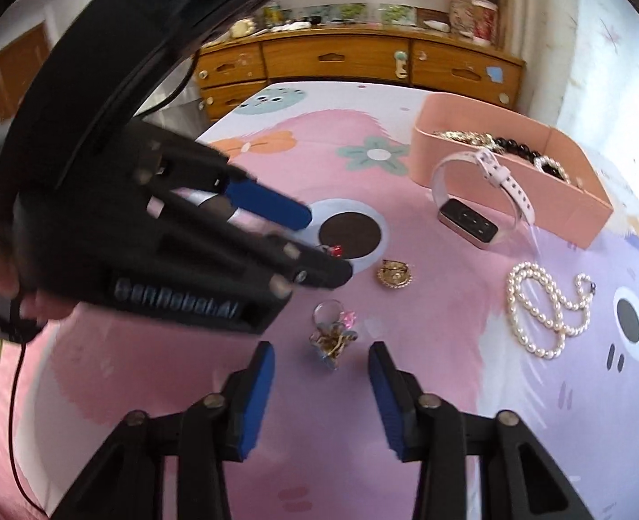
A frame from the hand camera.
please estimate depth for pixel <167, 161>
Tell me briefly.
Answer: Roughly 113 mm from the viewpoint.
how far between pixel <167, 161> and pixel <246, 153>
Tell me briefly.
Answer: About 161 mm apart.
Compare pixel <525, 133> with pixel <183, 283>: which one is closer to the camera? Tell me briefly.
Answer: Pixel <183, 283>, by the look of it.
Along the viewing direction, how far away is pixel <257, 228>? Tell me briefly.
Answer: Approximately 193 mm.
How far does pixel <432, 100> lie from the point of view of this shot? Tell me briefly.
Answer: 229 mm from the camera.
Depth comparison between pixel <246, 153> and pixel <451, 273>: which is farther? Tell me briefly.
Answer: Farther: pixel <246, 153>
